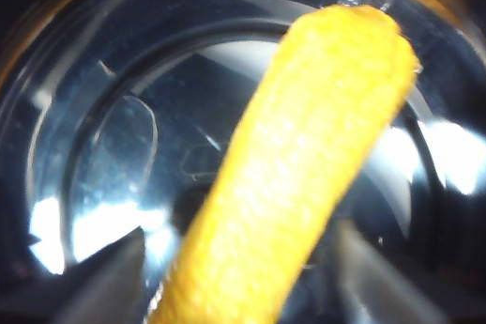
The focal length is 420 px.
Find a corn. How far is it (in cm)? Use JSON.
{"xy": [289, 177], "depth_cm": 10.8}
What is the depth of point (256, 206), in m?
0.107
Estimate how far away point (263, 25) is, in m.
0.153
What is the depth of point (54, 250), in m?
0.143
